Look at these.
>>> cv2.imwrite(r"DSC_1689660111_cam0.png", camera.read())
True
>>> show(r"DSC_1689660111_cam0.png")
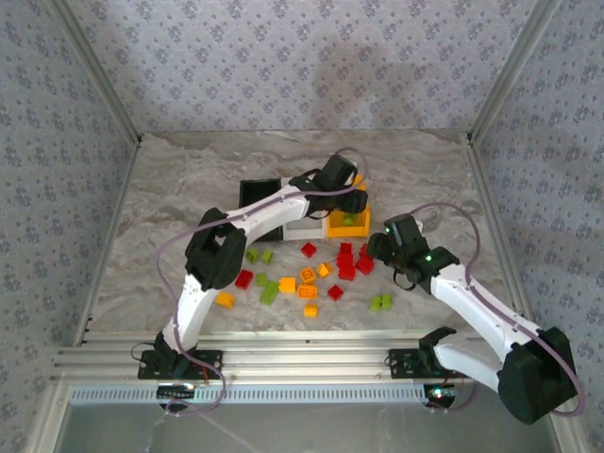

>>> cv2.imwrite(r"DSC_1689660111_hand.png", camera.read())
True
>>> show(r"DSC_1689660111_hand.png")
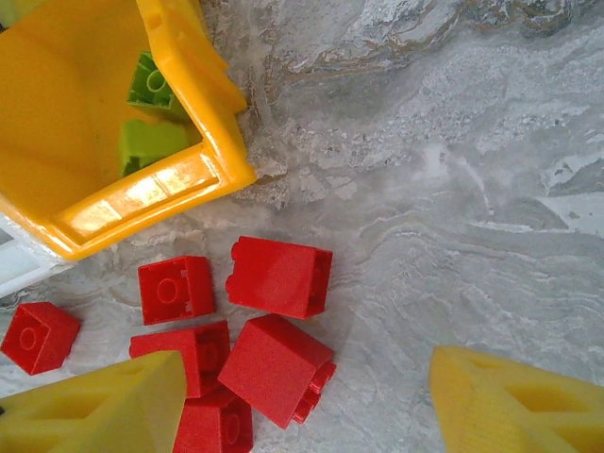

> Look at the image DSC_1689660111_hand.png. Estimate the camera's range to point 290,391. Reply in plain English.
I'd estimate 15.7 cm.
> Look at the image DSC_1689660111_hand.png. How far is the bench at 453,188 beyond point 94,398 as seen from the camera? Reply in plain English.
10.5 cm farther.
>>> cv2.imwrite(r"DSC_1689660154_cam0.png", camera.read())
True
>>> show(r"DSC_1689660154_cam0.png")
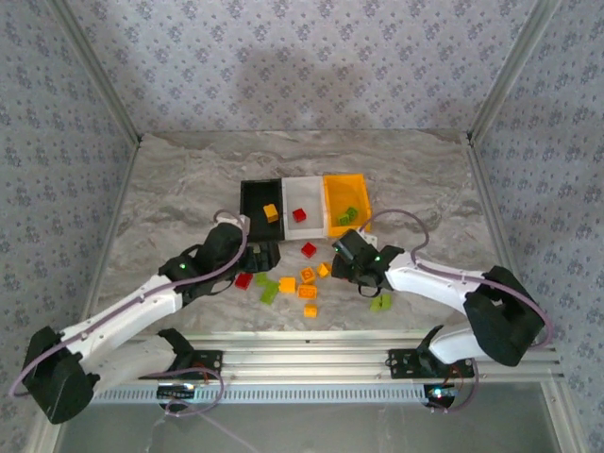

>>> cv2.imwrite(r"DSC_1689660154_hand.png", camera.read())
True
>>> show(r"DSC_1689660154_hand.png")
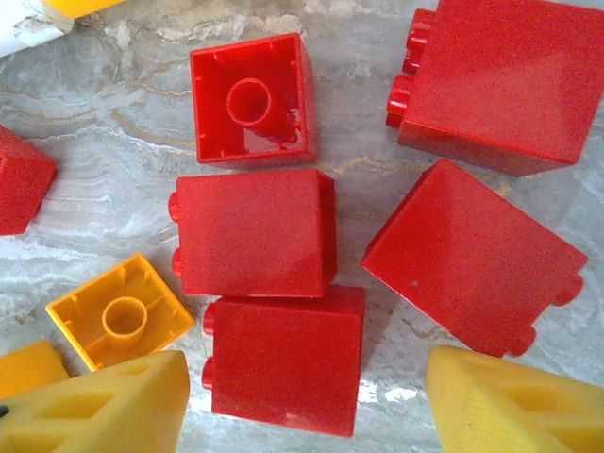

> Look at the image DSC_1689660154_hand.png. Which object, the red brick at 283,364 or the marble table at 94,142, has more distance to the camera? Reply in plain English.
the marble table
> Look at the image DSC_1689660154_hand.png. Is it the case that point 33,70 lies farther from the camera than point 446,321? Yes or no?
Yes.
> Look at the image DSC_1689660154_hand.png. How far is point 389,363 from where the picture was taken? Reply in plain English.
Maybe 11.9 cm.
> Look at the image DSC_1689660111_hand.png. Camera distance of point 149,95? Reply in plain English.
It's about 21.6 cm away.
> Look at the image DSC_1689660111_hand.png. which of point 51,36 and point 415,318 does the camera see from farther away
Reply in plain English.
Point 51,36 lies farther out.
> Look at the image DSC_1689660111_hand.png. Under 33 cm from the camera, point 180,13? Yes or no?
Yes.
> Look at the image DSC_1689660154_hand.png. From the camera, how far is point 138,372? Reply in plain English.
It's about 7.8 cm away.
